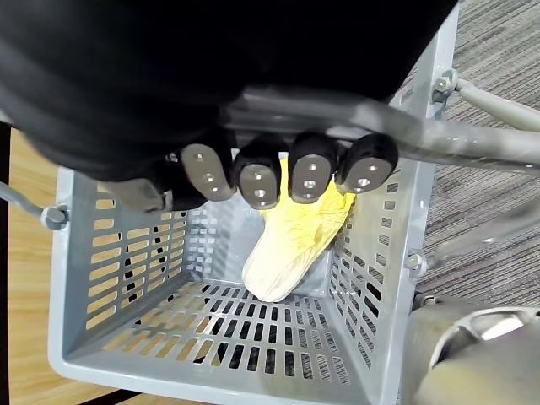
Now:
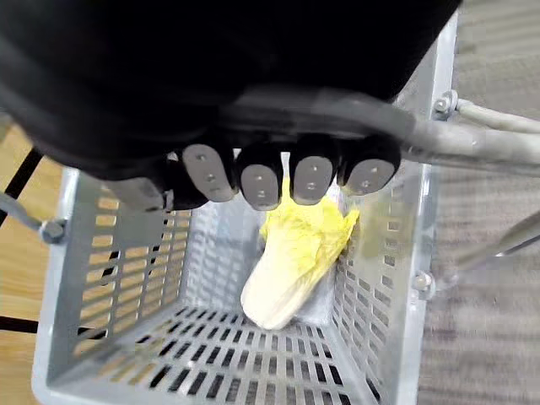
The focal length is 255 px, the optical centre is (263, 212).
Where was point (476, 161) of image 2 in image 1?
on the gripper
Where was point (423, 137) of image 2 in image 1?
on the gripper
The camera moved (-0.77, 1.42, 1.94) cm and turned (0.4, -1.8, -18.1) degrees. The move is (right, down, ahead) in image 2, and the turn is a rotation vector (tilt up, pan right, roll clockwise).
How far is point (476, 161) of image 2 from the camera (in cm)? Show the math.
Same point in image 1: it moves with the camera, so can't triangulate
Depth by eye ≈ 8.0 cm
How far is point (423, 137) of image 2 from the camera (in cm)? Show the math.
Same point in image 1: it moves with the camera, so can't triangulate
Depth by eye ≈ 7.4 cm
